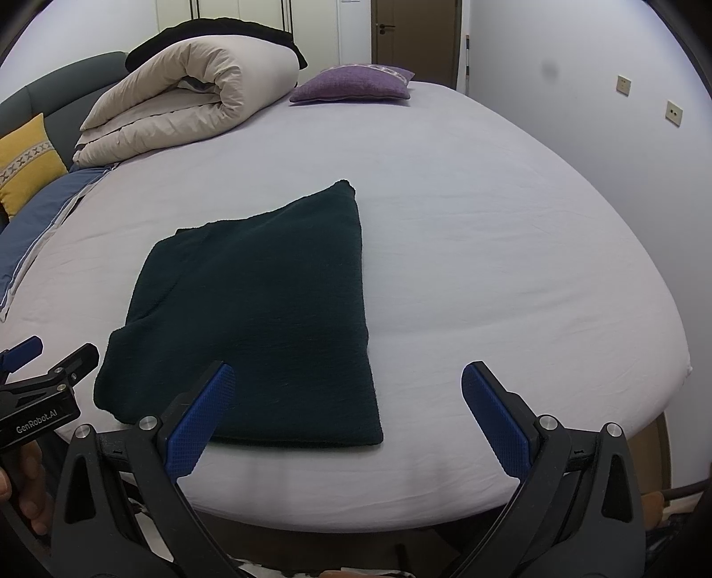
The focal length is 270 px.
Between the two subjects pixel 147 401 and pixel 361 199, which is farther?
pixel 361 199

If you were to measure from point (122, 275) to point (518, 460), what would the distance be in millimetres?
447

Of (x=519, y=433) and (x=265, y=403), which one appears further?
(x=265, y=403)

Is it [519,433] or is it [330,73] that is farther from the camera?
[330,73]

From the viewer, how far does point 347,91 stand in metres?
0.75

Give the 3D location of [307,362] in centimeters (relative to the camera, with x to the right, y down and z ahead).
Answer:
(-2.9, 4.7, 18.4)

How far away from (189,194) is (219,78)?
47.0 cm

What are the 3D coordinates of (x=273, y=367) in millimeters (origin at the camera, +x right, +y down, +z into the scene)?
(-55, 52, 185)

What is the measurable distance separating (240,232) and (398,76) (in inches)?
34.42

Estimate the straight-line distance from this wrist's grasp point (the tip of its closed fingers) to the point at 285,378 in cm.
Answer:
7.1

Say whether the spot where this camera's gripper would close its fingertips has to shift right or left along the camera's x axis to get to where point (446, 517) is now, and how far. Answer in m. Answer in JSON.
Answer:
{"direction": "right", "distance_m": 0.061}

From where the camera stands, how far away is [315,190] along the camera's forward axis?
367 millimetres

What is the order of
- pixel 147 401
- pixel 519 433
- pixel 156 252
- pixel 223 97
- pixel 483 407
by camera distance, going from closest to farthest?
1. pixel 519 433
2. pixel 483 407
3. pixel 147 401
4. pixel 156 252
5. pixel 223 97

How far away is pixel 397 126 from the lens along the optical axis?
53.3 cm

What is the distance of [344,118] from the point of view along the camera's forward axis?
1.941ft

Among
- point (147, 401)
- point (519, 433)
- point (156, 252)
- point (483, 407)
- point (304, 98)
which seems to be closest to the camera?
point (519, 433)

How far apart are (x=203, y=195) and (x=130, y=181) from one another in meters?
0.41

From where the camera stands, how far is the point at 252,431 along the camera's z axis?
0.527ft

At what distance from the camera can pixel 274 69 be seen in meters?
0.71

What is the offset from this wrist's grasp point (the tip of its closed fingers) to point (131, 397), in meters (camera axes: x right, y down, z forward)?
(-0.190, 0.053, 0.038)

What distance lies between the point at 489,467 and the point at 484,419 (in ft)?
0.29

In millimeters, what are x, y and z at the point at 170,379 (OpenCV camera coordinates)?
(-146, 69, 179)

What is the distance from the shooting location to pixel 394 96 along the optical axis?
2.393 feet

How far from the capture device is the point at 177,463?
0.06 meters

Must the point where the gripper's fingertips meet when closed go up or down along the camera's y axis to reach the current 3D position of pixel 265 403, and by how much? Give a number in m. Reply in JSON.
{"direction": "down", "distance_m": 0.038}

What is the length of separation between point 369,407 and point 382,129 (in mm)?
568

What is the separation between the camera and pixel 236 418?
0.16 m
